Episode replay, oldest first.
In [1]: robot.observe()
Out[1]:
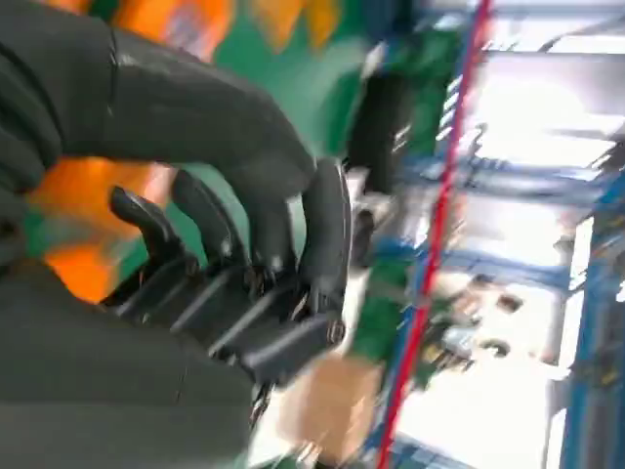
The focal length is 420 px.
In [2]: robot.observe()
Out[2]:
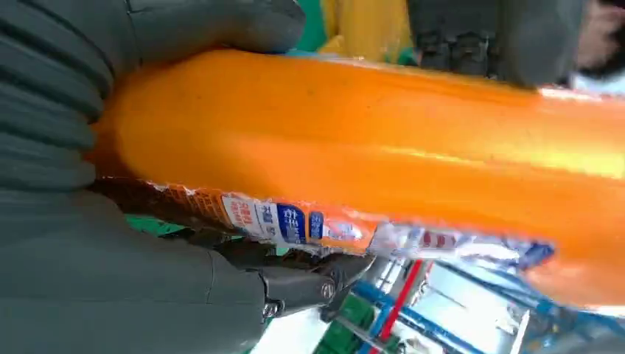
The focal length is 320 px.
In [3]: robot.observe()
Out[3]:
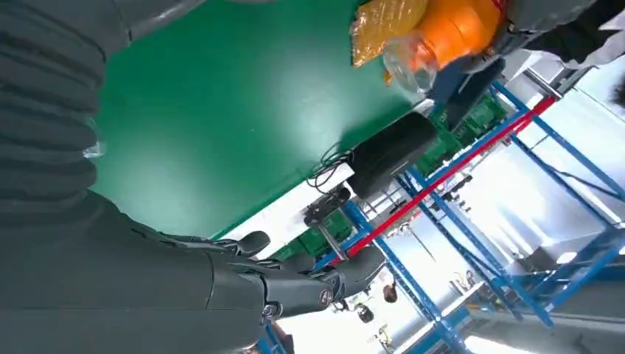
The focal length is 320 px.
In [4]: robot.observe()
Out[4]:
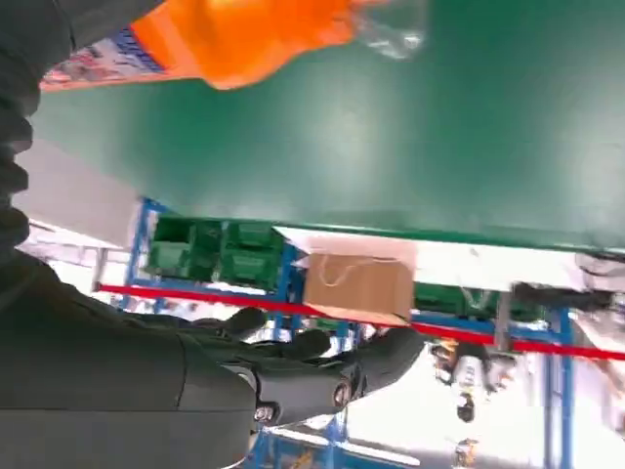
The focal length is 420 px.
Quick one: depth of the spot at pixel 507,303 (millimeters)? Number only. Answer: 1891
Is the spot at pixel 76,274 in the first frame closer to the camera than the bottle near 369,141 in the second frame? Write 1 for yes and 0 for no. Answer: 0
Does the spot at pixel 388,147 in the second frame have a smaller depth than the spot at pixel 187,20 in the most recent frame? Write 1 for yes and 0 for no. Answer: 1
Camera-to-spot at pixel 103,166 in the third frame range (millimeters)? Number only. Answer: 363
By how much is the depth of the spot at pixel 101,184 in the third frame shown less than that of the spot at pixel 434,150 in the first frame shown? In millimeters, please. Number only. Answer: 2064
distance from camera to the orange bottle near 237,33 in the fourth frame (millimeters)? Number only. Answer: 161
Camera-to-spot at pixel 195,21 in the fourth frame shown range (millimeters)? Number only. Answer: 156
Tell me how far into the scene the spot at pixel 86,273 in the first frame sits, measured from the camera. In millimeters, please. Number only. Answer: 301
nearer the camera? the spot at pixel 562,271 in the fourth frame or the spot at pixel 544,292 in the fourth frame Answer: spot at pixel 562,271 in the fourth frame
